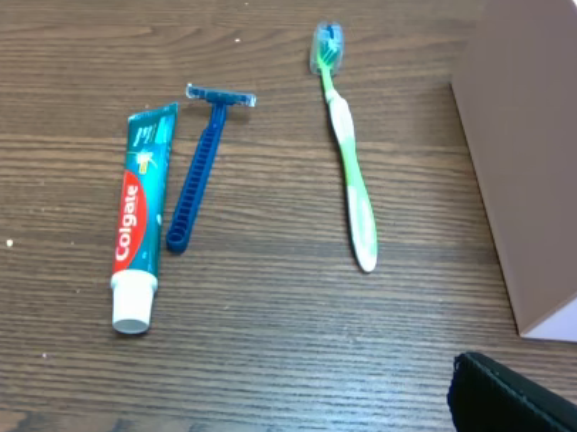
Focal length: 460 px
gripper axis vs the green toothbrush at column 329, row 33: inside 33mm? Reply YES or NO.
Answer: NO
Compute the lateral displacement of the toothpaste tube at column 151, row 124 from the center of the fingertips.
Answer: left: 45mm
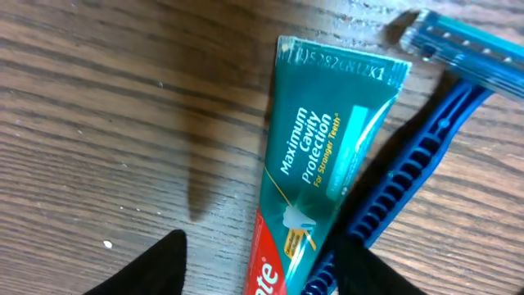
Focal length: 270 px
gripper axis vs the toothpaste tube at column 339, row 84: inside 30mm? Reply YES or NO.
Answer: NO
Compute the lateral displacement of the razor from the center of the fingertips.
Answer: right: 56mm
